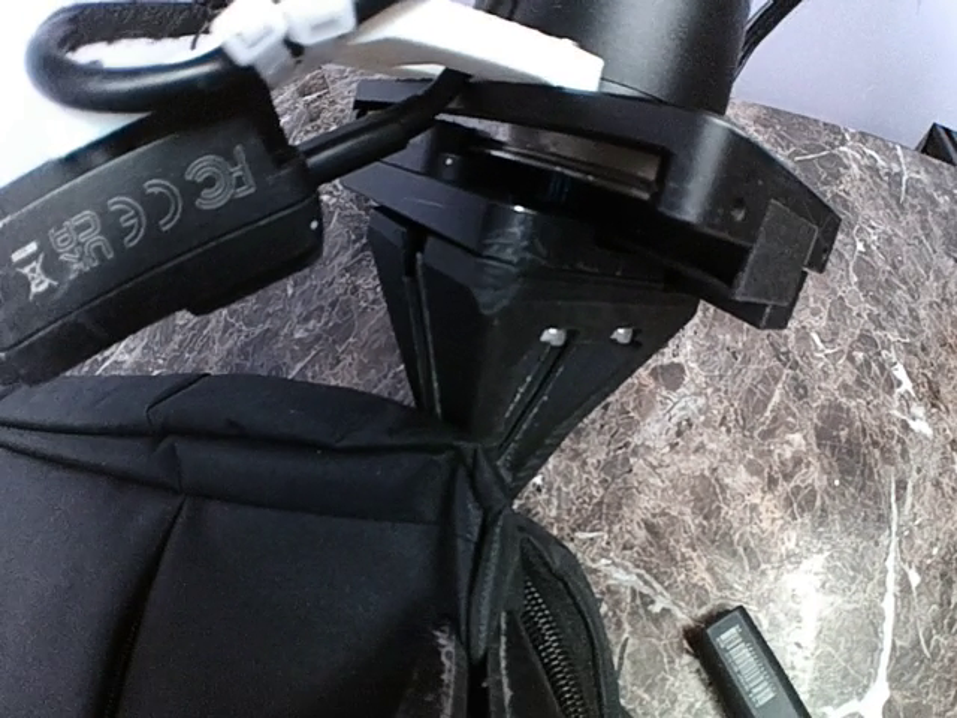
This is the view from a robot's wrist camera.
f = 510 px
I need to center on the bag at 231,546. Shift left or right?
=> Left.
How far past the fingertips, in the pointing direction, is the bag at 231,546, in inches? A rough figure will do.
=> About 1 inch.
